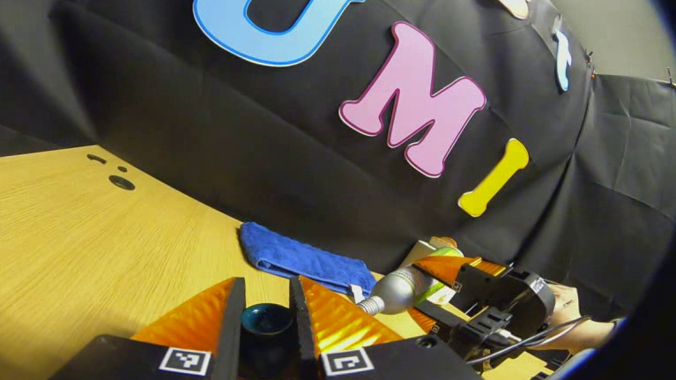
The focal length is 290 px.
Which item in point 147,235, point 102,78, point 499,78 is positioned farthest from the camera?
point 499,78

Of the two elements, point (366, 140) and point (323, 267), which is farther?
point (366, 140)

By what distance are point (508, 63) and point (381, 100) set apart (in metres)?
0.55

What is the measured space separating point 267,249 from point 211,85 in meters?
0.39

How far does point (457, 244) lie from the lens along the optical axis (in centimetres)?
87.9

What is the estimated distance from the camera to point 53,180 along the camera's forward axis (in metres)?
0.26

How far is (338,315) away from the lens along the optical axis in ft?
0.36

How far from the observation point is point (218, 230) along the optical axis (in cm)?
51.9

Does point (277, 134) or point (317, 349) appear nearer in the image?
point (317, 349)

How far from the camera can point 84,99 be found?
1.334 feet

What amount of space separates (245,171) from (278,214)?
0.473 ft

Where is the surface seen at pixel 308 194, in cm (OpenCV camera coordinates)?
(-7.0, 1.2, 66.9)

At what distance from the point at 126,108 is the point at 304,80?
405 mm

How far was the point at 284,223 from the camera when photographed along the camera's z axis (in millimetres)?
681

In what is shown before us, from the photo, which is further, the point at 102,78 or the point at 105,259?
the point at 102,78

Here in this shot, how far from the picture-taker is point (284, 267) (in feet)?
1.52

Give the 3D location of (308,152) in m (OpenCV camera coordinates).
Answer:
(-0.066, -0.096, 0.631)

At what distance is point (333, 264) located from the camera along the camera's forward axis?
1.899 ft

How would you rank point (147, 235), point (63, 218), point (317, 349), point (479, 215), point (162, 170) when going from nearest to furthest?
point (317, 349) → point (63, 218) → point (147, 235) → point (162, 170) → point (479, 215)

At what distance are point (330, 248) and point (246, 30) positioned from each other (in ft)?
2.06

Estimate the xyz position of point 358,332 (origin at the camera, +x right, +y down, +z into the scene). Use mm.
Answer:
(11, 62, 97)

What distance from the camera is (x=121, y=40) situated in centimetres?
37.6

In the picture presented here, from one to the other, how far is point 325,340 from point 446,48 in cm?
80.2
